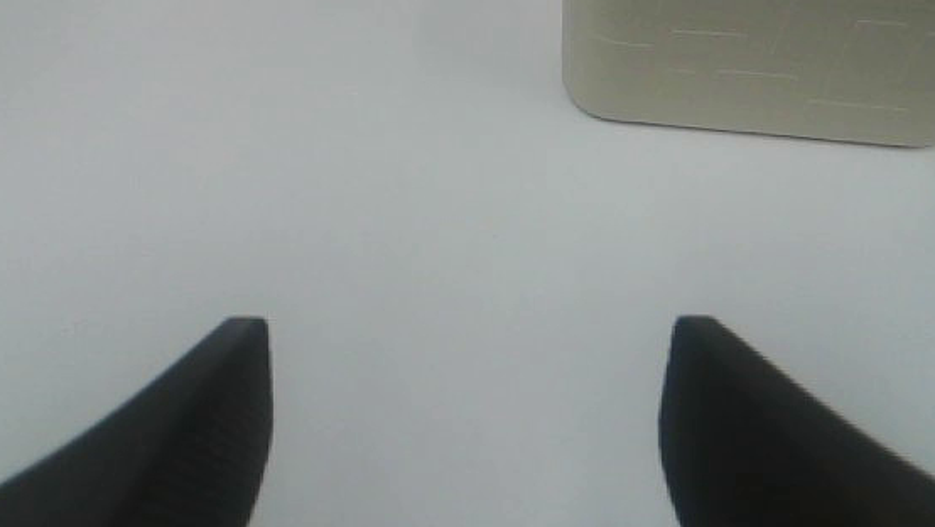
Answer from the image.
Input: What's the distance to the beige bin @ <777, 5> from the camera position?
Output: 392 mm
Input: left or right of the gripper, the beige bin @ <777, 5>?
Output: Right
